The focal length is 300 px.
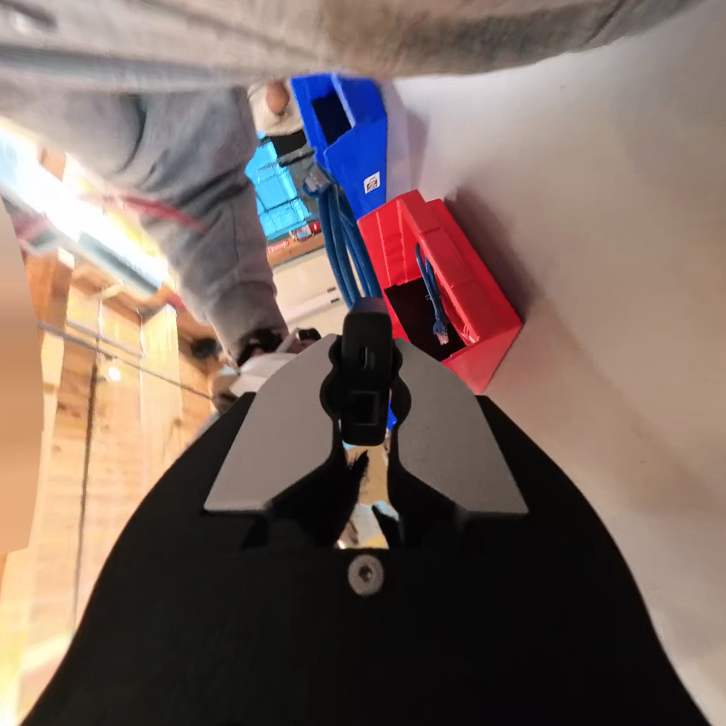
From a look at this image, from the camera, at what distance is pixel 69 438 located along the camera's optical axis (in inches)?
98.70

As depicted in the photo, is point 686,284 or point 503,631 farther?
point 686,284

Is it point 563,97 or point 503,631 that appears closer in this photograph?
point 503,631

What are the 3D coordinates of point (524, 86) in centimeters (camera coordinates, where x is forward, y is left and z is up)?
(17.9, -9.5, 16.2)

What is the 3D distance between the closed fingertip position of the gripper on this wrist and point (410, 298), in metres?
0.34

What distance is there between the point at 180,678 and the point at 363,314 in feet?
0.30

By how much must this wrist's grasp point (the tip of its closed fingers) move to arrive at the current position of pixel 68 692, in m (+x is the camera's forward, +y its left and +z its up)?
(-0.103, 0.040, -0.054)

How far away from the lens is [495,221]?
268mm

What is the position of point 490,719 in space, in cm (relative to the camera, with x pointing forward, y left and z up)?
(3.7, -1.5, -4.3)

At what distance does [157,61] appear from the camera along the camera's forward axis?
0.16 m

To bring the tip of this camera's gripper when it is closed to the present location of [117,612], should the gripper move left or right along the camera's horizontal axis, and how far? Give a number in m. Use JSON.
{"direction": "left", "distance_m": 0.039}

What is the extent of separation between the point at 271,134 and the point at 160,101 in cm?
212.1

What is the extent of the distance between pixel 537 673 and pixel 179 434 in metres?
3.77

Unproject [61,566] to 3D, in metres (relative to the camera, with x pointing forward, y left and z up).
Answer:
(2.140, 2.121, -1.428)

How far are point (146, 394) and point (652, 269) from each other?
165.60 inches

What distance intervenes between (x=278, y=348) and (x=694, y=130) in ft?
0.85

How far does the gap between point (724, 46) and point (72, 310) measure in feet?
13.67

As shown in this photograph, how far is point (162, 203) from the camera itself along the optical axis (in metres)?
0.28

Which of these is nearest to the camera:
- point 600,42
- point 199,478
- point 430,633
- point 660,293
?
point 430,633

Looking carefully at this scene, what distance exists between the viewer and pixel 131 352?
341.3 centimetres

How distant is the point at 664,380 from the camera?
164 mm

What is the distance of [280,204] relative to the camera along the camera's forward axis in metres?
4.45

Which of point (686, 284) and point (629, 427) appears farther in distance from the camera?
point (629, 427)

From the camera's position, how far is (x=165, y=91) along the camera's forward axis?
215mm

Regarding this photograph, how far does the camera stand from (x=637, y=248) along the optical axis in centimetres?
15.0

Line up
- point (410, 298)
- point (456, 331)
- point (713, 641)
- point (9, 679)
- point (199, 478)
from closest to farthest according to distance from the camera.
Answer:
1. point (199, 478)
2. point (713, 641)
3. point (456, 331)
4. point (410, 298)
5. point (9, 679)

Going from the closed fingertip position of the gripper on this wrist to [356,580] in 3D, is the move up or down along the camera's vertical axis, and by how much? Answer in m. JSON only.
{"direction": "down", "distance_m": 0.045}
